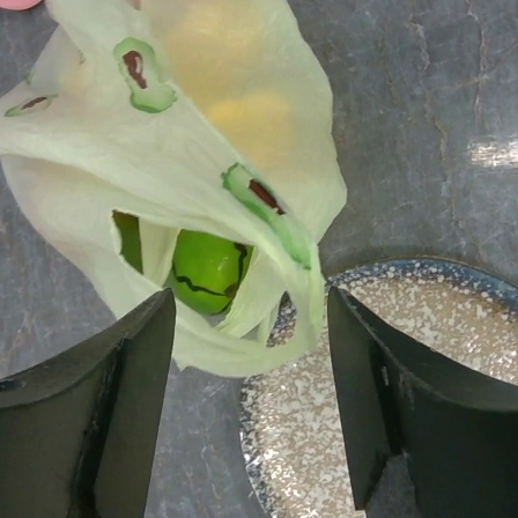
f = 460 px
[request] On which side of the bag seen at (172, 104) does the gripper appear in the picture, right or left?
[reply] Right.
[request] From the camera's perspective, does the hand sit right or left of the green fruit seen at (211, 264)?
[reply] Right.
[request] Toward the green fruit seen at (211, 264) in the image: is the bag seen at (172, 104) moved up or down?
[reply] Down.
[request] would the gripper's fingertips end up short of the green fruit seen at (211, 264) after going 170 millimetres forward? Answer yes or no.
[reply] No.
